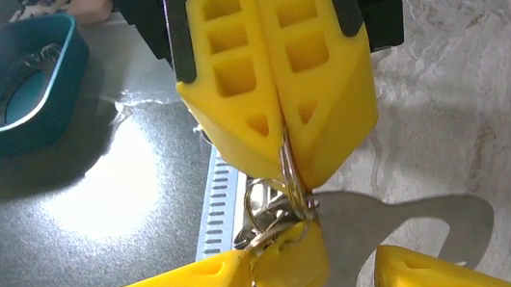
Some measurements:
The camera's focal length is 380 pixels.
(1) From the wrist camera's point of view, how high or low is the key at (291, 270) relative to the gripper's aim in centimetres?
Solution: 0.4cm down
